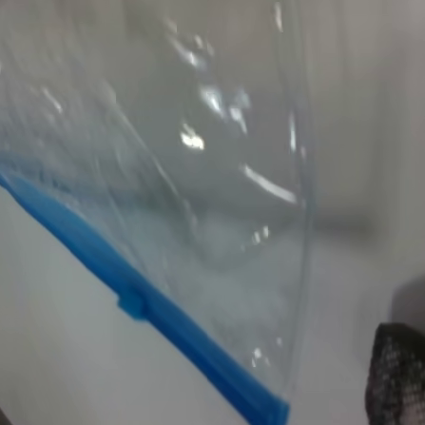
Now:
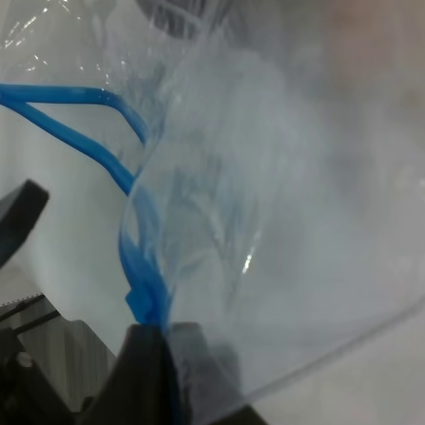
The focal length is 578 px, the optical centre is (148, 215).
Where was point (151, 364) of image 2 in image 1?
on the gripper
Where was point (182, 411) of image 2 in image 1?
on the gripper
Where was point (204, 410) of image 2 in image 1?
on the gripper
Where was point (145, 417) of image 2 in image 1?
on the gripper
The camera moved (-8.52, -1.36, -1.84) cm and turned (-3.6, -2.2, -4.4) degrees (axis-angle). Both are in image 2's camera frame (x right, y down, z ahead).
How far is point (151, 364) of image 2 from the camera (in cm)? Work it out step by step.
Match in image 1: it moves with the camera, so can't triangulate
Depth ≈ 9.8 cm
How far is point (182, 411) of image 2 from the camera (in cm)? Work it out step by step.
Match in image 1: it moves with the camera, so can't triangulate
Depth ≈ 8.8 cm
